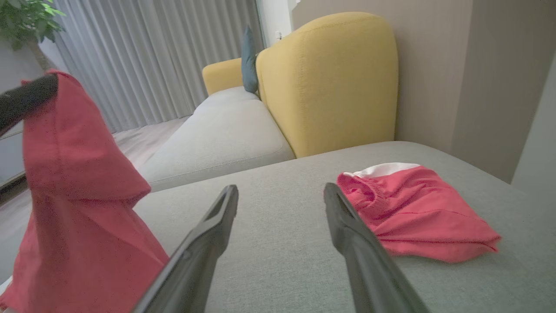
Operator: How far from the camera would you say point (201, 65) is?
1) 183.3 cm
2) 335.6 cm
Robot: 2) 335.6 cm
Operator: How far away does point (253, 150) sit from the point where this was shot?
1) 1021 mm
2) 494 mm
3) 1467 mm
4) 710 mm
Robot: 4) 710 mm
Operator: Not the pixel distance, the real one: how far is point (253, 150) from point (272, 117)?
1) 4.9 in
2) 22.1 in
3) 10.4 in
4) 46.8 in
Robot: 2) 22.1 in
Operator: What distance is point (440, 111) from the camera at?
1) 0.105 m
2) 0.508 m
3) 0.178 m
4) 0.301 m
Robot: 2) 0.508 m
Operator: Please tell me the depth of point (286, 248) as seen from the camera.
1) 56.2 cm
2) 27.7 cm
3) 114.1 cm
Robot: 2) 27.7 cm
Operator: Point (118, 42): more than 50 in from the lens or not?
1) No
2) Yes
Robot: 2) Yes
